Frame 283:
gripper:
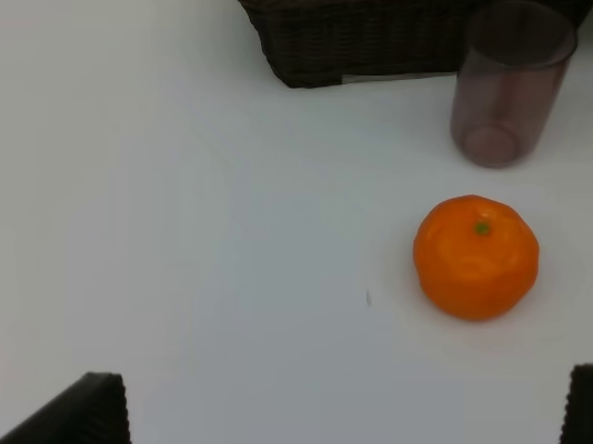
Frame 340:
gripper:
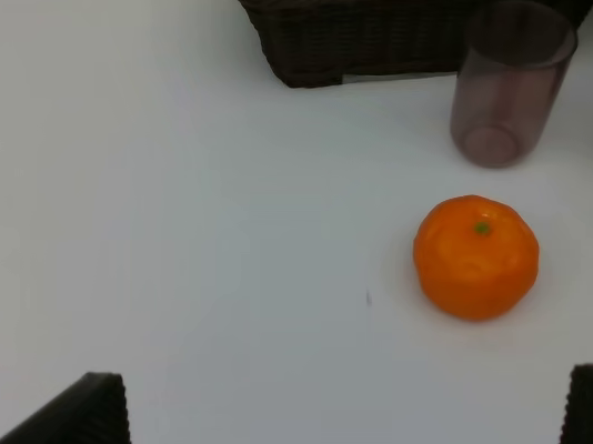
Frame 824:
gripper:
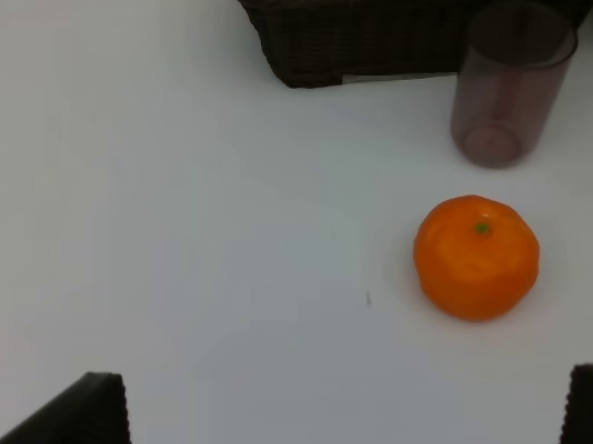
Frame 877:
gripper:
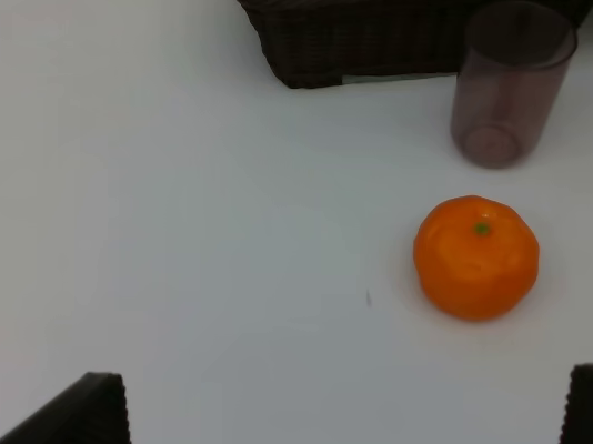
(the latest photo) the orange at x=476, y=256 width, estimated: 7.5 centimeters
